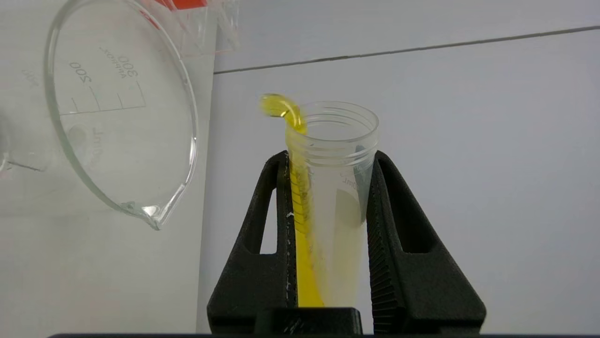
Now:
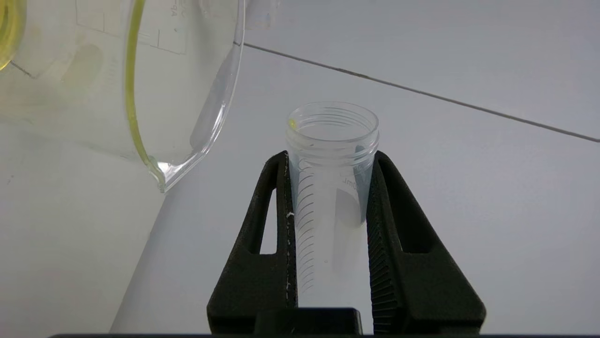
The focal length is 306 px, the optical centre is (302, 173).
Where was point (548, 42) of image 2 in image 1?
out of view
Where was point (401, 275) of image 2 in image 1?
on the gripper
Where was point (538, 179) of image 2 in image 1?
[559, 89]
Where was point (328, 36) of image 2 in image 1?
[298, 34]
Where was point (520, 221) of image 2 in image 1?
[553, 139]
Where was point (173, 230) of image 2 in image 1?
[218, 261]
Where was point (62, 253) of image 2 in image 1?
[122, 310]
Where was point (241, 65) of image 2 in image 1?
[228, 92]
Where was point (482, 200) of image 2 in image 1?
[504, 133]
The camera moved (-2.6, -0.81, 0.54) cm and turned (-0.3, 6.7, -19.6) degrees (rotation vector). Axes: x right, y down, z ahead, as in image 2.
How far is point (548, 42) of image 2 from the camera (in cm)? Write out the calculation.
In image 1: out of view, so can't triangulate
Estimated depth ≈ 46.7 cm
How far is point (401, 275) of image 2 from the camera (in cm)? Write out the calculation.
In image 1: it moves with the camera, so can't triangulate
Estimated depth ≈ 10.3 cm
